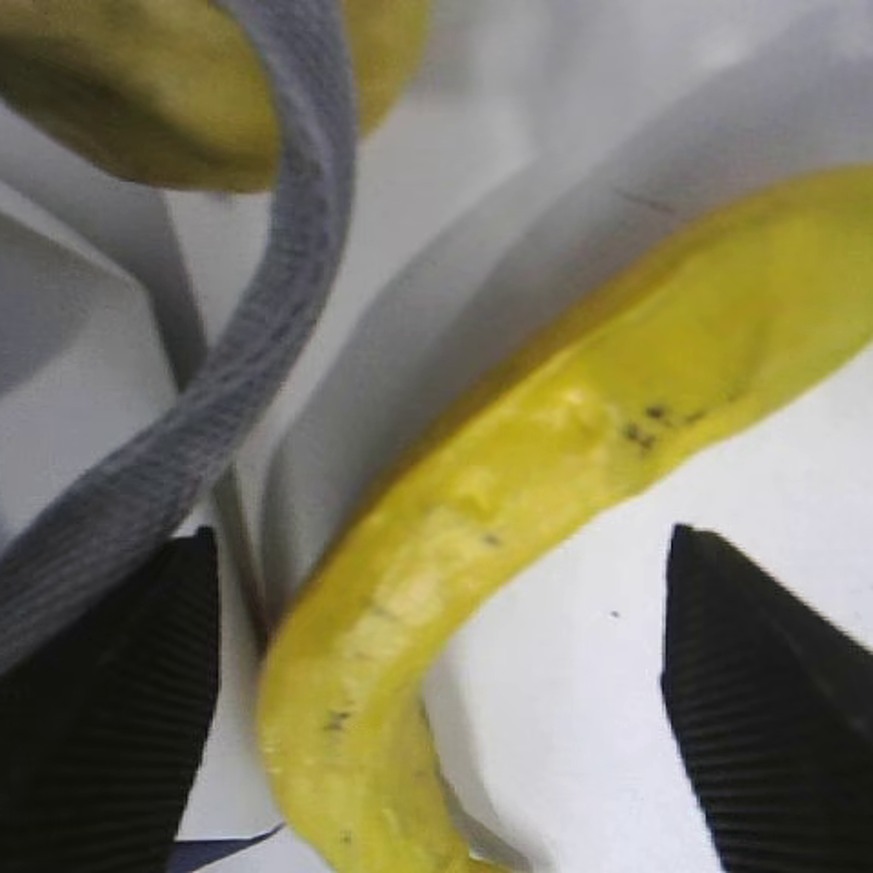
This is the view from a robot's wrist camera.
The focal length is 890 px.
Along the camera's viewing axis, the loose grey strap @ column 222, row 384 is 10.4 centimeters out.
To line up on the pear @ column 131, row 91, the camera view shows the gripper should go up.
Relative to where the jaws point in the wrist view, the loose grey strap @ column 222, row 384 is 3.2 centimeters up.
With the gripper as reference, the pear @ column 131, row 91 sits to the left.
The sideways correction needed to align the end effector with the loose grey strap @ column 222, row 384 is 2.5 centimeters left.
